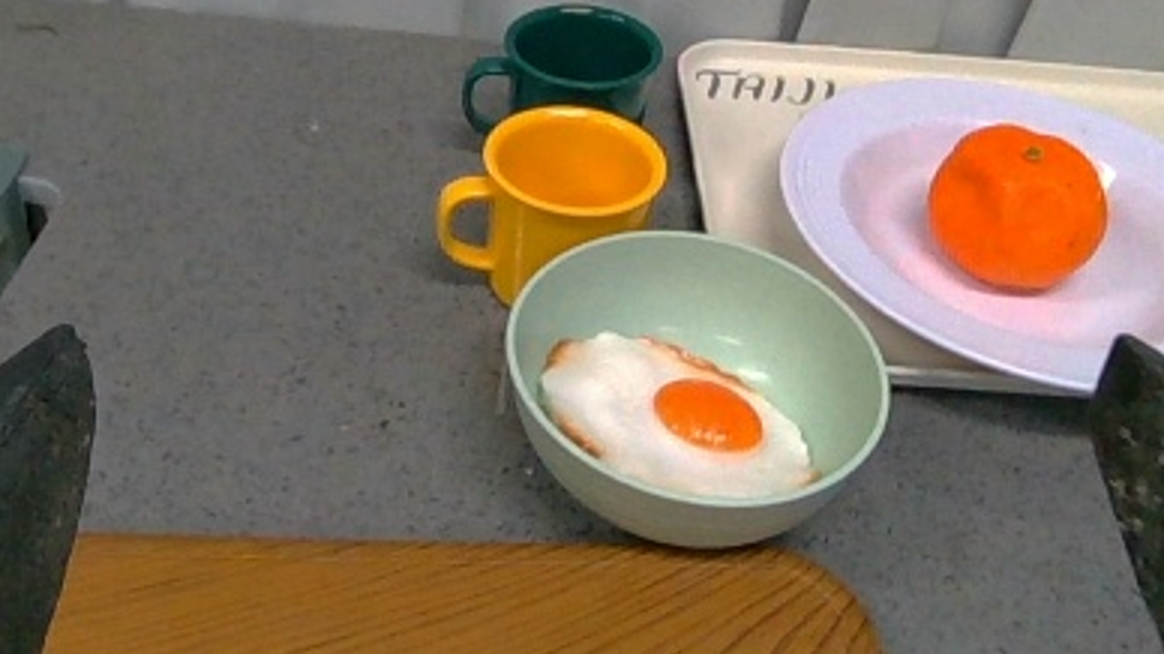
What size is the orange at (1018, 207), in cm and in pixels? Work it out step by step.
Real span ≈ 7.1 cm
Endpoints: (993, 284), (1043, 134)
Span in pixels = sqrt((1043 - 993)^2 + (284 - 134)^2) = 158 px
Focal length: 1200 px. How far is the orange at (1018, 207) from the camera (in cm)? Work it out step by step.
Distance = focal length * real span / span in pixels = 1200 * 7.1 / 158 = 53.9 cm
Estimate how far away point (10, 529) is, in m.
0.083
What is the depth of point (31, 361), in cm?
9.0
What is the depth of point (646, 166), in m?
0.506
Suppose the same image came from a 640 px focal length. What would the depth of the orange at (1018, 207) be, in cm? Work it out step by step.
Distance = focal length * real span / span in pixels = 640 * 7.1 / 158 = 28.8 cm
